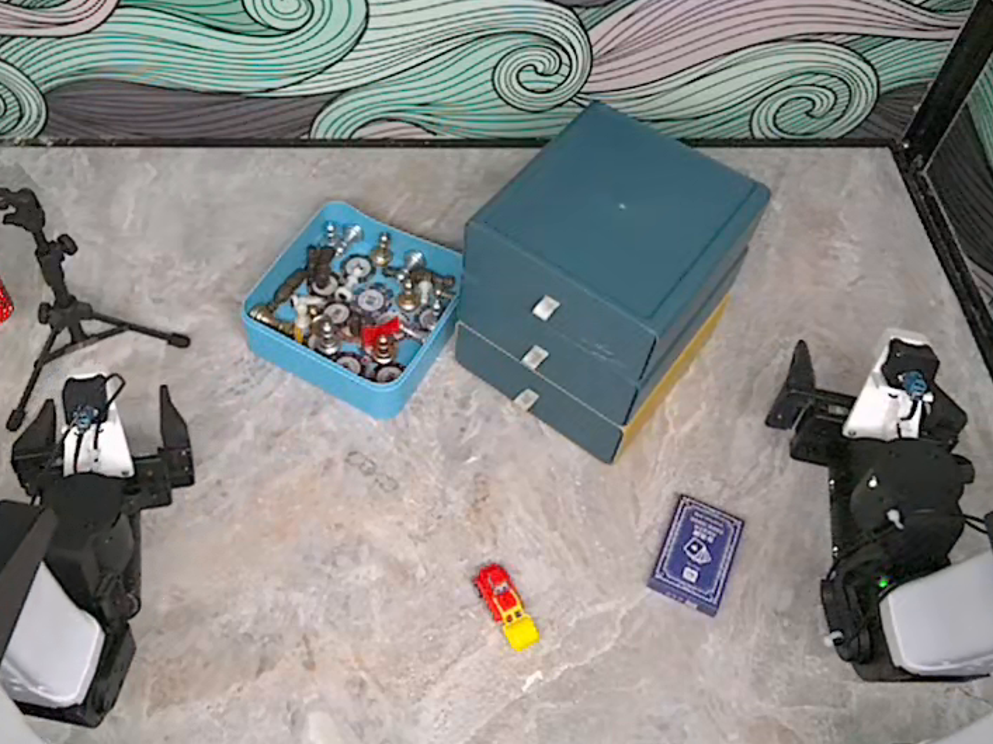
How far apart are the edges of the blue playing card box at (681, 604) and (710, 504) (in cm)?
9.2
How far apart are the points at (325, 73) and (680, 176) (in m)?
0.464
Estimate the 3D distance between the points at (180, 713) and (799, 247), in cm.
79.1
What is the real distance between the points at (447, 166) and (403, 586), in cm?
50.9
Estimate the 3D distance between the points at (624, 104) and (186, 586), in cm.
71.8
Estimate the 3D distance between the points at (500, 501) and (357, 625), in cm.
17.1
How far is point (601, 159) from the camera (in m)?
0.928
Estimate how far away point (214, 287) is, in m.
1.104
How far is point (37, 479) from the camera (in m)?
0.801
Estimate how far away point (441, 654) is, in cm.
85.0
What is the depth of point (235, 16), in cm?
114.5
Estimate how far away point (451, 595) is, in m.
0.889
